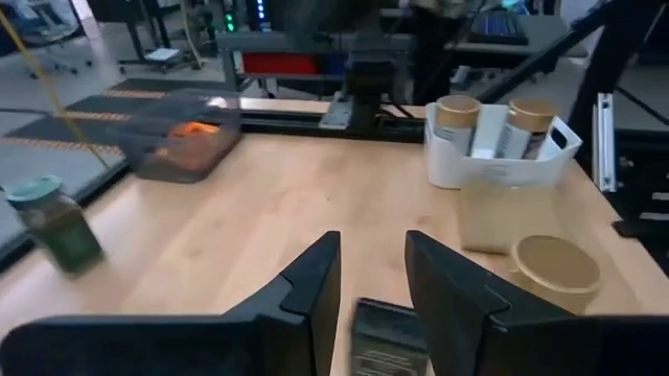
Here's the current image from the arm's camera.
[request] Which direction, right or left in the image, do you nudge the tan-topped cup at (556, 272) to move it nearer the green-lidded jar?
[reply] left
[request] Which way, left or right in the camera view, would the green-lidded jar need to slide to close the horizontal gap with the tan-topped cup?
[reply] right
